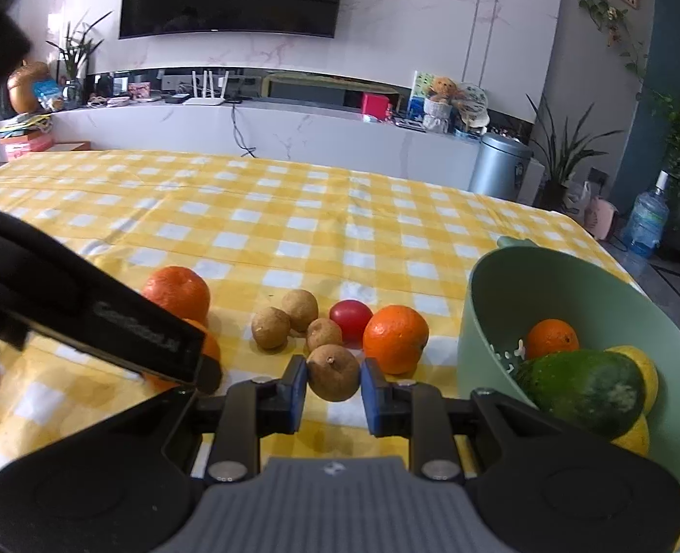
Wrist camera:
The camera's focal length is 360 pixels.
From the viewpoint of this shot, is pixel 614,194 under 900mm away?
no
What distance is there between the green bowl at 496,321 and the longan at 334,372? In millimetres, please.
roughly 160mm
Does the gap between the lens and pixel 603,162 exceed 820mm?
yes
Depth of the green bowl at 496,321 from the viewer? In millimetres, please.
roughly 243mm
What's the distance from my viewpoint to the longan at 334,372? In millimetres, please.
roughly 132mm
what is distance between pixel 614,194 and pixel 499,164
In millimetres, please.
roughly 1290mm
